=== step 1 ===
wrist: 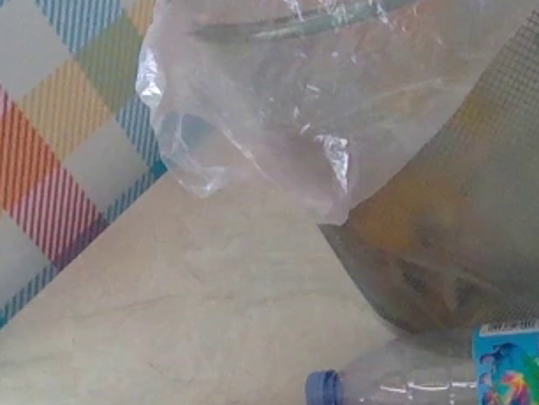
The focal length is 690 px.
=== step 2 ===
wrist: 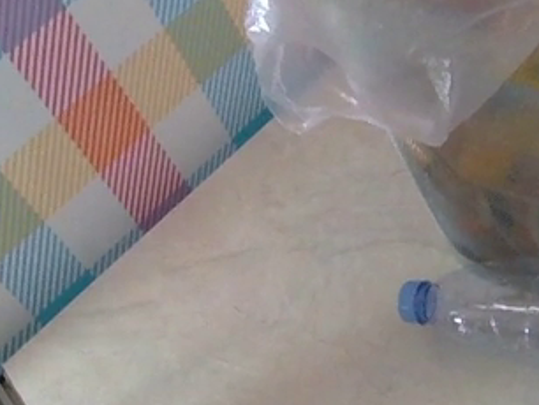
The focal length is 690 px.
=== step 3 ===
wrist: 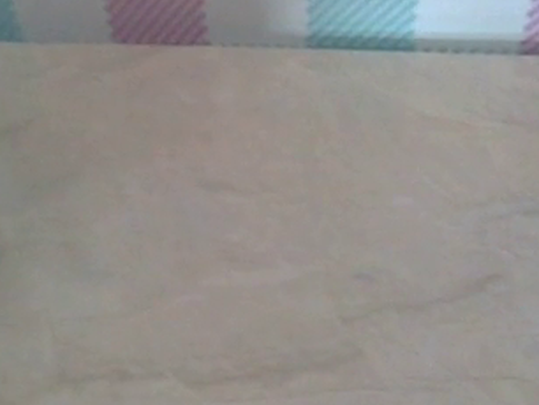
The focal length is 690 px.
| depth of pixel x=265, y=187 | 45.2 centimeters |
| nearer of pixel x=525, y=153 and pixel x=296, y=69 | pixel x=525, y=153 |
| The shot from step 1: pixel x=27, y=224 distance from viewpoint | 80.2 centimeters |
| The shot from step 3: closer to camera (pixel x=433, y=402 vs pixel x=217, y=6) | pixel x=433, y=402 |
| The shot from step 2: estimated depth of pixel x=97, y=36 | 80.9 centimeters |
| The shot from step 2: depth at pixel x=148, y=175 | 88.5 centimeters |
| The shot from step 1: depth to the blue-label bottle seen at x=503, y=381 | 37.7 centimeters |
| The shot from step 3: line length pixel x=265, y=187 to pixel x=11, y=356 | 18.9 centimeters |
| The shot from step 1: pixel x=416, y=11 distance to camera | 28.4 centimeters |
